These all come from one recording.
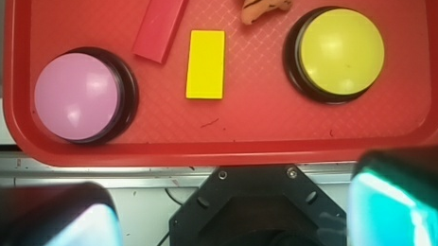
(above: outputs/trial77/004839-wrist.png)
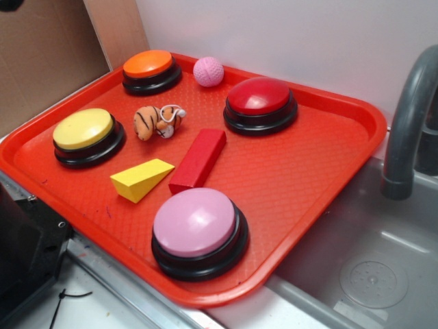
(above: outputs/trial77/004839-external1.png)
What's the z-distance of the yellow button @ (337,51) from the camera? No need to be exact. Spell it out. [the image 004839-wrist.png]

two hundred forty-six millimetres

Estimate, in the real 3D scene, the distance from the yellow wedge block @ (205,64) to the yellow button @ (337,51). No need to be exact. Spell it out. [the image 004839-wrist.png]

one hundred seven millimetres

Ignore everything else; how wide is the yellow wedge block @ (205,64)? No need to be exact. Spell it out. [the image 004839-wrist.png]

thirty millimetres

